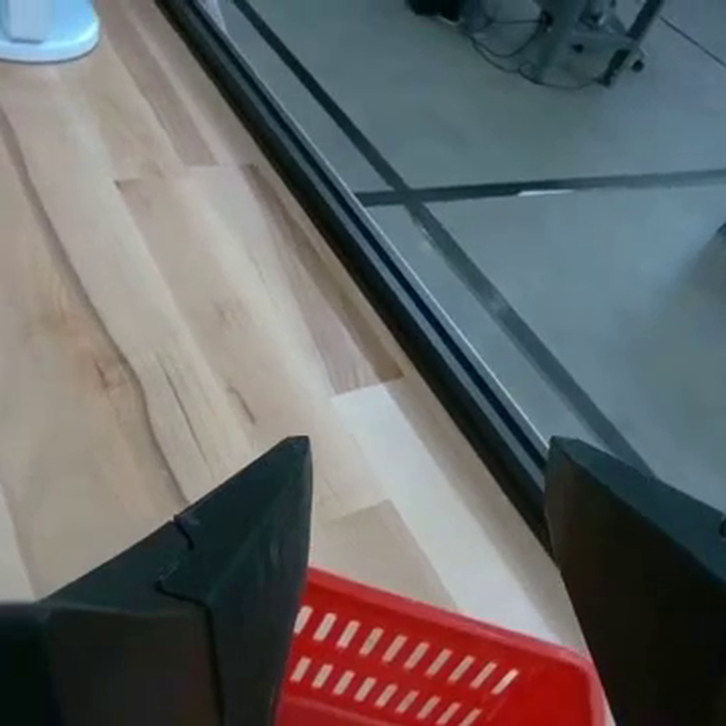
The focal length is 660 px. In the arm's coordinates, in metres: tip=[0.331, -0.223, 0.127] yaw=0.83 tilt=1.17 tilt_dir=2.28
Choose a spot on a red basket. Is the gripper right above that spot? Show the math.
Red basket: pixel (394, 662)
Spot straight below the gripper: (283, 723)
Gap right in the picture ≈ 0.025 m
Gap up in the picture ≈ 0.009 m
Picture right, in the arm's axes = (cos(yaw), sin(yaw)) = (cos(0.83), sin(0.83)) = (0.675, 0.738)
Picture up, in the arm's axes = (-sin(yaw), cos(yaw)) = (-0.738, 0.675)
Move = gap right × picture right + gap up × picture up = 0.025 × (0.675, 0.738) + 0.009 × (-0.738, 0.675) = (0.010, 0.025) m
Goal = tip + move = (0.331, -0.223) + (0.010, 0.025) = (0.341, -0.198) m
Distance to move = √(0.010² + 0.025²) = 0.027 m
Lined up (within 0.02 m)? 0.027 ≥ 0.02, so no
